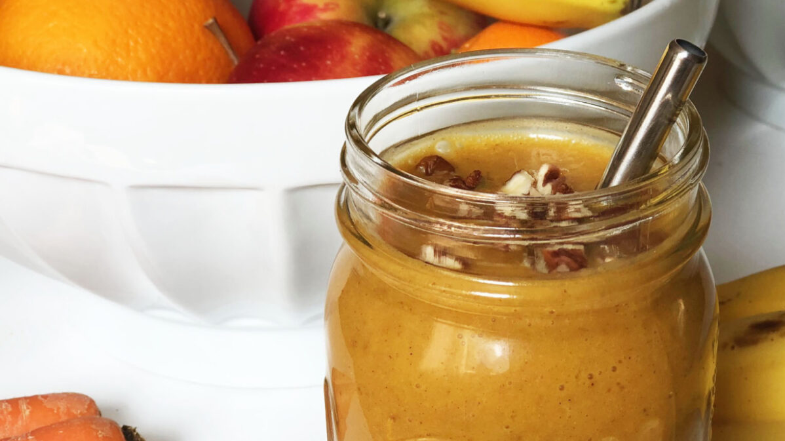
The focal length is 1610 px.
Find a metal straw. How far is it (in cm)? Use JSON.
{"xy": [655, 113], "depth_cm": 32.3}
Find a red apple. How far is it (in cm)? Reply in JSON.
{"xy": [322, 54], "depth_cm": 41.9}
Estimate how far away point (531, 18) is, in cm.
42.9
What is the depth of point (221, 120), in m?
0.377
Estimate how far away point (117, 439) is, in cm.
40.6
